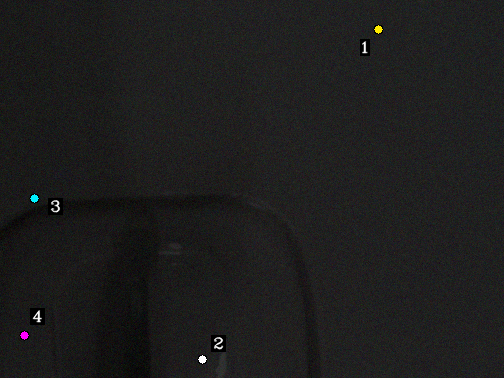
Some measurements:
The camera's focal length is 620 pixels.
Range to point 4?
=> 15.4cm
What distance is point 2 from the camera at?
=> 16.5cm
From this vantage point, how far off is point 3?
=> 14.9cm
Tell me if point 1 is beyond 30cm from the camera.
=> no
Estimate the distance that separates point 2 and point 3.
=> 6.2cm
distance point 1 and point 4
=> 12.1cm
